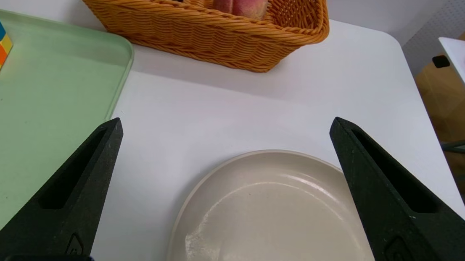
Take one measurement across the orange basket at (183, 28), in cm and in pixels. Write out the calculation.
Real size ≈ 26.5 cm
Edges: (106, 28), (328, 28)
Size in pixels = 328 - 106 = 222 px
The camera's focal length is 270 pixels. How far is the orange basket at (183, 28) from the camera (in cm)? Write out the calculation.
Depth = focal length * real size / size in pixels = 270 * 26.5 / 222 = 32.2 cm
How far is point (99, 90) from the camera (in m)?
0.312
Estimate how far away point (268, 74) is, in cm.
37.7
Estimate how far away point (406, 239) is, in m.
0.076
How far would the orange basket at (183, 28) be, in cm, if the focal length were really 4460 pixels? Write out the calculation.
Depth = focal length * real size / size in pixels = 4460 * 26.5 / 222 = 532.4 cm
